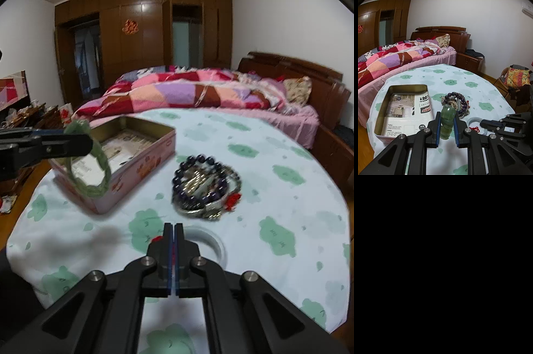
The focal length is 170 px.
Straight-line distance, the cloud-print cloth at pixel 286,191 to the surface at 104,283: 28.1 cm.
Out of the cloud-print cloth at pixel 286,191 and the surface at 104,283, closest to the camera is the surface at 104,283.
The camera sees the surface at 73,249 at a depth of 15.1 cm.
The distance of the surface at 76,99 from the surface at 175,196 is about 409.3 cm.
The actual distance between the surface at 112,88 and the surface at 73,249 is close to 155.8 cm.
The distance between the lens and the surface at 76,80 is 286.9 cm.
Looking through the camera, the surface at 213,242 is about 17.1 cm away.
